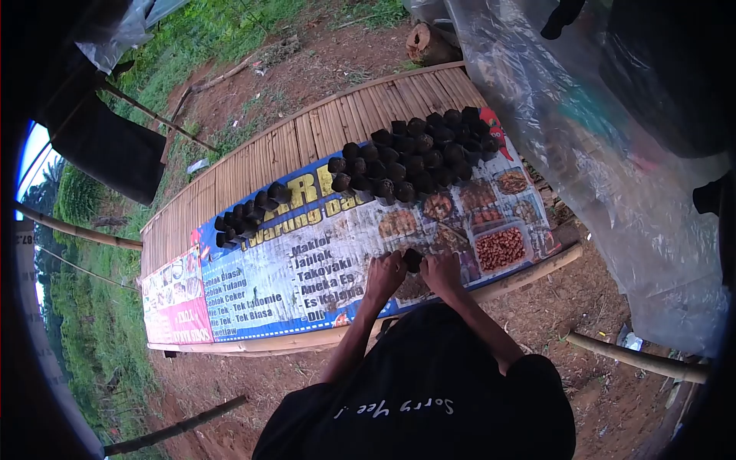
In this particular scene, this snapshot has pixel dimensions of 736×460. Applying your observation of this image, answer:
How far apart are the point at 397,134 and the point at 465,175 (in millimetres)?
244

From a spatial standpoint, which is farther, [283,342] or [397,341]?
[283,342]

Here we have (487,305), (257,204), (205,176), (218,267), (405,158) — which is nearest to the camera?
(405,158)

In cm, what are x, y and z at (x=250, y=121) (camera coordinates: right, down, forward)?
(-157.5, -136.9, 238.3)

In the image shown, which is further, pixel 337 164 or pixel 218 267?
pixel 218 267

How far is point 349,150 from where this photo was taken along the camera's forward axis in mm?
706

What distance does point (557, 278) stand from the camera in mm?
1217

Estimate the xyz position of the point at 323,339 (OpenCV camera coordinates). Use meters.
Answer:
(-0.173, 0.348, 0.692)

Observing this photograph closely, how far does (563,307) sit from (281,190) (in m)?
1.772

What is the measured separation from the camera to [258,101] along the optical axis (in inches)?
97.54

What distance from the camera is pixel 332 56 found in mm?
2376

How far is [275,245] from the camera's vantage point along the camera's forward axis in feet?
2.571

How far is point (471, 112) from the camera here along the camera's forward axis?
638mm

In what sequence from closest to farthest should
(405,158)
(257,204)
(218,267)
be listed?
(405,158)
(257,204)
(218,267)

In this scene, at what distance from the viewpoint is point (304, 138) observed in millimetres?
846

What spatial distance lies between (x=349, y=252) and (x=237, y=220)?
0.455m

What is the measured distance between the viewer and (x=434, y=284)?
0.500m

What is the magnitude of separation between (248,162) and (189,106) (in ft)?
18.536

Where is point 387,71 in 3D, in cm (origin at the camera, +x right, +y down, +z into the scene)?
(10.1, -159.0, 194.8)

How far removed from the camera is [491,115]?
2.308ft

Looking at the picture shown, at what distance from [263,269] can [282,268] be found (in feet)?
0.290

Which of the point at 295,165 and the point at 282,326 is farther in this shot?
the point at 295,165

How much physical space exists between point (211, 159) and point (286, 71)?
157.1 cm
